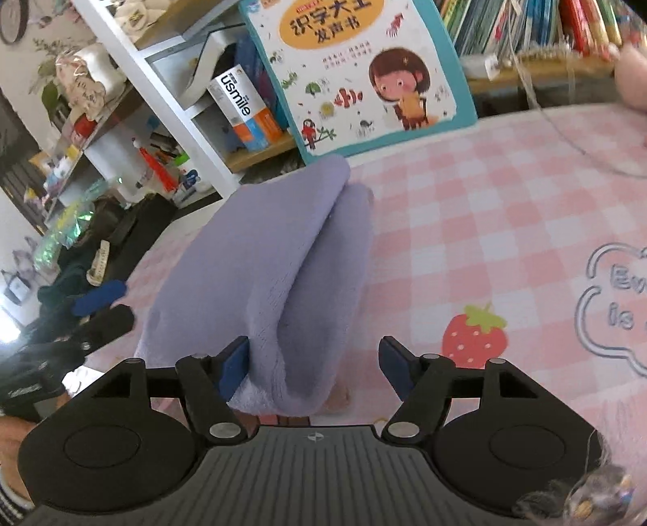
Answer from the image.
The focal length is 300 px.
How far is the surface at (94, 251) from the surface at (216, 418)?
0.756 m
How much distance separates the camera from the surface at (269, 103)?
0.455 m
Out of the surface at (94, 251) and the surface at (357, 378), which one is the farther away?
the surface at (94, 251)
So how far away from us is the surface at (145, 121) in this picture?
0.768 m
